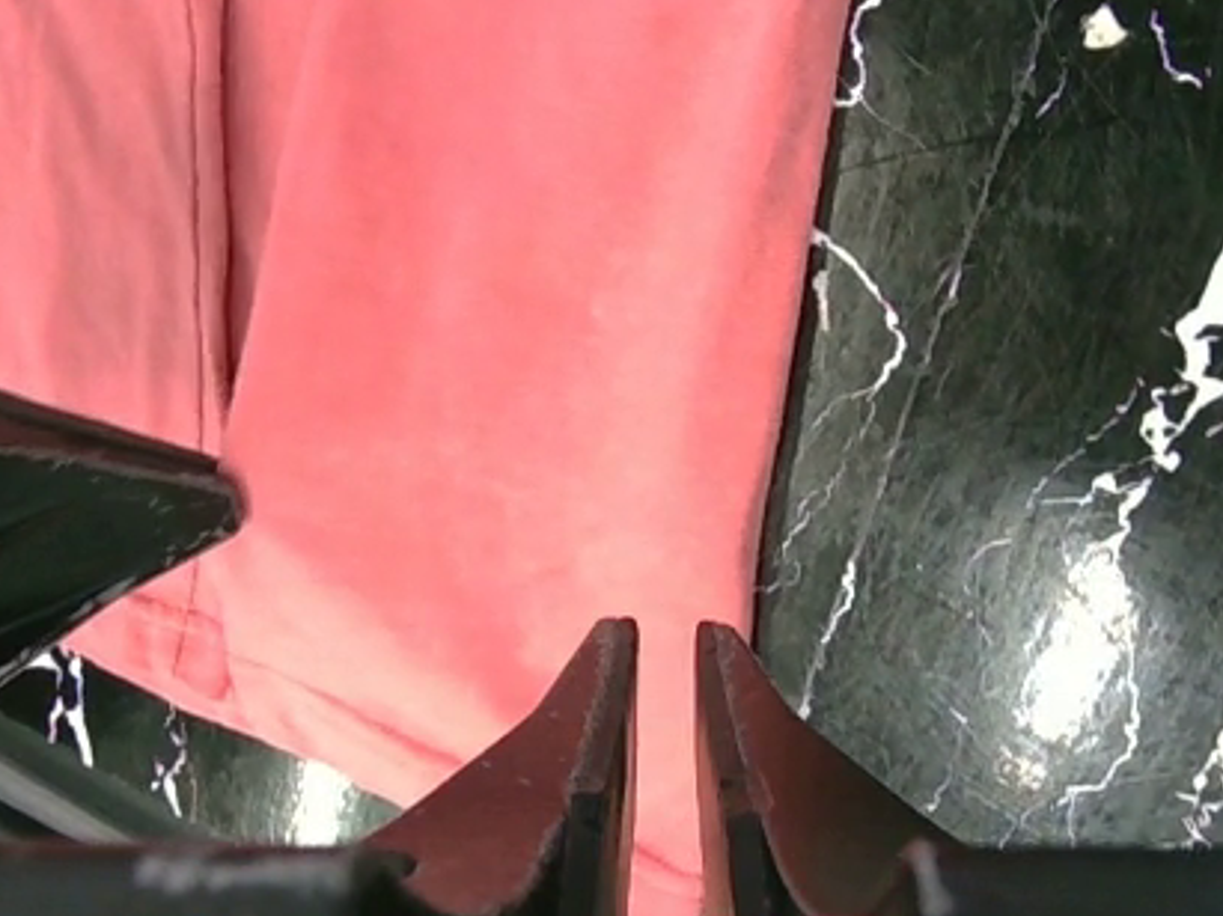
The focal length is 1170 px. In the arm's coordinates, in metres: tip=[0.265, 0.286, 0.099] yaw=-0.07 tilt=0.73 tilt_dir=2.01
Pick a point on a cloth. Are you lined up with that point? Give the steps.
Cloth: at (337, 129)
Spot straight below the gripper: (850, 494)
Gap right in the image ≈ -0.110 m
Gap up in the image ≈ 0.071 m
Image right, in the arm's axes = (cos(yaw), sin(yaw)) = (cos(-0.07), sin(-0.07)) = (0.998, -0.070)
Image up, in the arm's axes = (-sin(yaw), cos(yaw)) = (0.070, 0.998)
Move = gap right * image right + gap up * image up = -0.110 * (0.998, -0.070) + 0.071 * (0.070, 0.998) = (-0.105, 0.079) m
Goal = tip + move = (0.265, 0.286) + (-0.105, 0.079) = (0.160, 0.365) m
Distance to move = sqrt((-0.105)^2 + 0.079^2) = 0.131 m
Lined up (within 0.02 m)? 0.131 >= 0.02, so no
